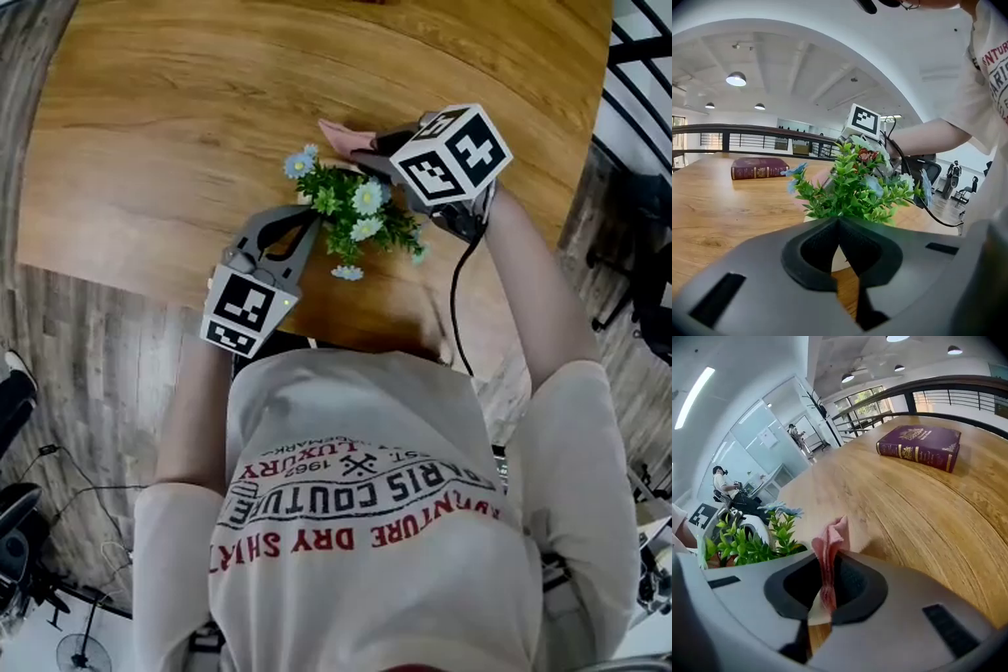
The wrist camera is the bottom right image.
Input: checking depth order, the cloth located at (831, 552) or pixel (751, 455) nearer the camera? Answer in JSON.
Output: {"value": "cloth located at (831, 552)"}
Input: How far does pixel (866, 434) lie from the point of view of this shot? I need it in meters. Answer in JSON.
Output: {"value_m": 0.500}
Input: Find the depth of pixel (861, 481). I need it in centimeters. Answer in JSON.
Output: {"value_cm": 26.7}
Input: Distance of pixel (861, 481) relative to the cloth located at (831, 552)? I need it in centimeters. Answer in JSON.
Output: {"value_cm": 21.8}
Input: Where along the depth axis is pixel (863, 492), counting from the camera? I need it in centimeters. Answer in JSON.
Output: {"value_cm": 23.9}
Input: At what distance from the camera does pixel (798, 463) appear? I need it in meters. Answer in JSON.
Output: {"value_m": 2.383}
